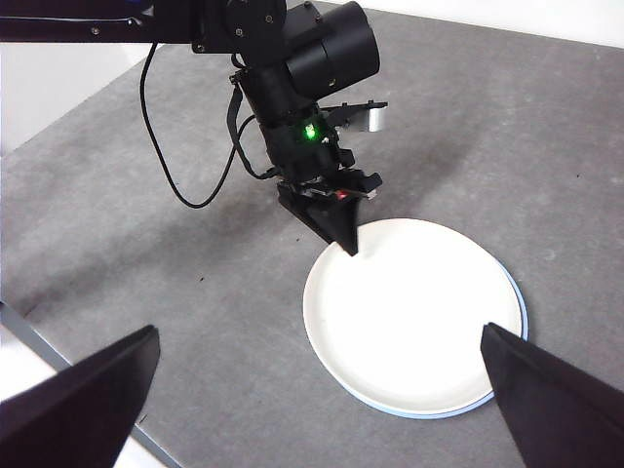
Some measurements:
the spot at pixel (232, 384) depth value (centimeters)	43
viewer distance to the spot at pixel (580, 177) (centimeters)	52
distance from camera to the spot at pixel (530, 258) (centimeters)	47
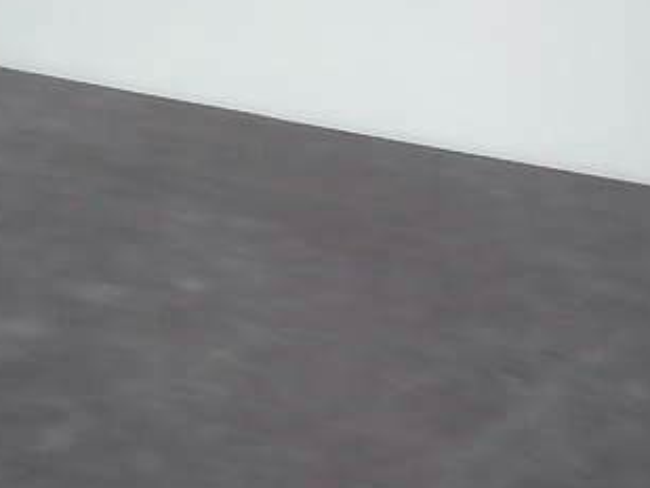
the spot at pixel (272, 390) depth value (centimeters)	41
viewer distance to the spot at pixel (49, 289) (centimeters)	45
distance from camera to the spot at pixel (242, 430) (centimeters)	38
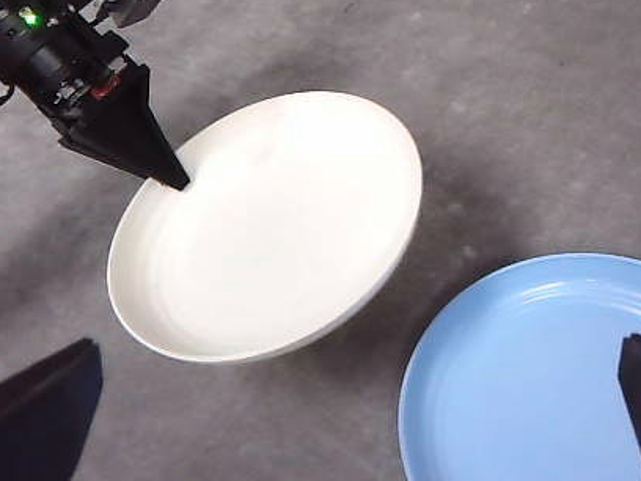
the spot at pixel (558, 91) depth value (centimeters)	54
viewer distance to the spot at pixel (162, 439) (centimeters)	46
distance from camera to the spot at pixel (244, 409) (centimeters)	45
